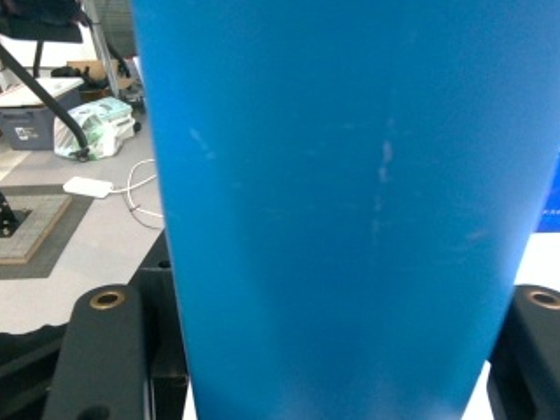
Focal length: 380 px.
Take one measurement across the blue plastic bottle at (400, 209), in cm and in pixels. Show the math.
Real size ≈ 5.0 cm
Edges: (165, 209), (539, 209)
Apparent size = 539 − 165 = 374 px
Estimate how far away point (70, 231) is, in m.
1.503
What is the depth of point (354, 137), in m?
0.041
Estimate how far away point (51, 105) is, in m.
1.818
